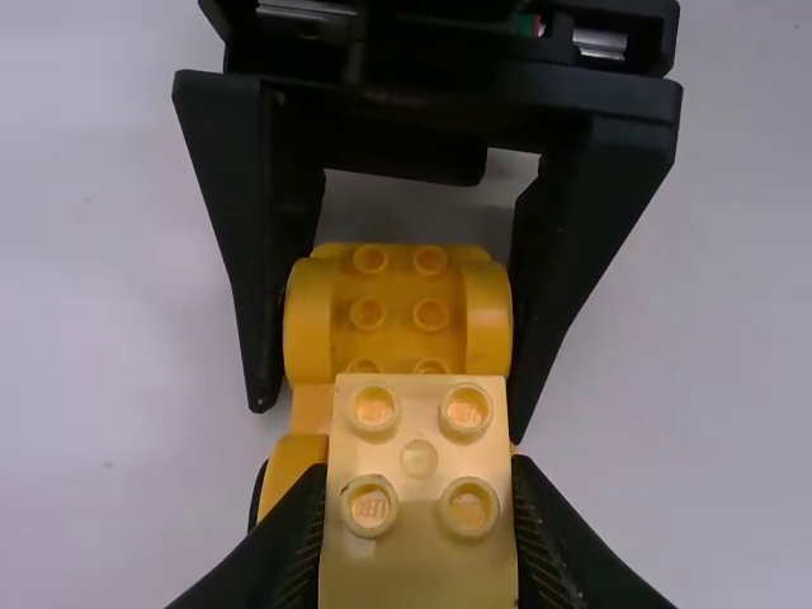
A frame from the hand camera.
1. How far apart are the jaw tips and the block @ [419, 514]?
1.1 cm
